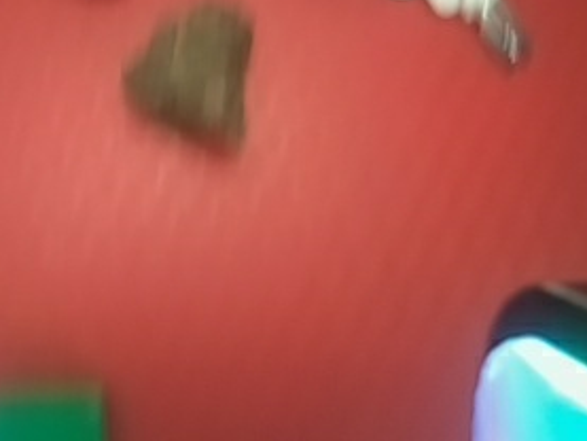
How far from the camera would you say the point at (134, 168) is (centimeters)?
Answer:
18.7 centimeters, roughly.
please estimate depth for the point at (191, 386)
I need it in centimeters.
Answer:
Roughly 18.7 centimeters.
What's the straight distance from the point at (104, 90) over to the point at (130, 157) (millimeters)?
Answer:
I'd say 20 millimeters.
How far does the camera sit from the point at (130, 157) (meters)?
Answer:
Looks like 0.187 meters.
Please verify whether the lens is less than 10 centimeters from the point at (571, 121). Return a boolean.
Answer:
false
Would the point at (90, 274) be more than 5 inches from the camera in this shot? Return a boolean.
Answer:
true
